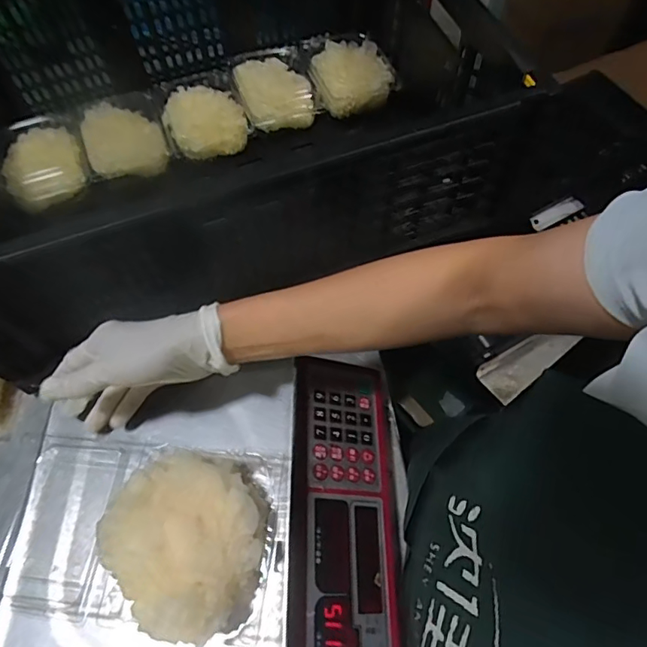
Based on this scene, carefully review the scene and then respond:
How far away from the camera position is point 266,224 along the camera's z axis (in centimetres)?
47.5

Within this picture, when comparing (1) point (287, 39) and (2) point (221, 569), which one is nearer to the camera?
(2) point (221, 569)

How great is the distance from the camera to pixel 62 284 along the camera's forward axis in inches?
17.19

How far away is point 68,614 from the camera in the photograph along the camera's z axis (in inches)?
14.47

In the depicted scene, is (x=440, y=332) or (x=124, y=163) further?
(x=124, y=163)

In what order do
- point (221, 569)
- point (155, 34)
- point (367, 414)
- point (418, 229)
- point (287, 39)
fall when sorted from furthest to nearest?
point (287, 39) → point (155, 34) → point (418, 229) → point (367, 414) → point (221, 569)

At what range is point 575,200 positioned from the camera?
2.798 ft

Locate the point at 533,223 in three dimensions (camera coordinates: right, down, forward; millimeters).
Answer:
(361, -171, 848)

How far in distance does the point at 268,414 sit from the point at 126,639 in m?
0.194

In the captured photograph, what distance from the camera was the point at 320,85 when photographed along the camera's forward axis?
69.2cm

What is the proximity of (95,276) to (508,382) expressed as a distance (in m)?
0.623

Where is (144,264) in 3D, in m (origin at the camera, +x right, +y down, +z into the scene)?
(-0.168, -0.055, 0.464)

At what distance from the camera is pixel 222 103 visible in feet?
2.228

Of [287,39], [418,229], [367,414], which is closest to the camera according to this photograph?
[367,414]

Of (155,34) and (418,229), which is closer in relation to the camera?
(418,229)

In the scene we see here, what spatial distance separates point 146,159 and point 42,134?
139 mm

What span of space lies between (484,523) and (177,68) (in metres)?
0.693

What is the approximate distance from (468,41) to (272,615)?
567 mm

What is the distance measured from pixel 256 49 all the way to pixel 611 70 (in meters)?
1.163

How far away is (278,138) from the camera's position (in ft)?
2.304

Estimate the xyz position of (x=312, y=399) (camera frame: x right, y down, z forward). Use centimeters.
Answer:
(-1.1, 7.3, 47.6)

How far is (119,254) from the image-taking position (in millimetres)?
437

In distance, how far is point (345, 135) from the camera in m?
0.714
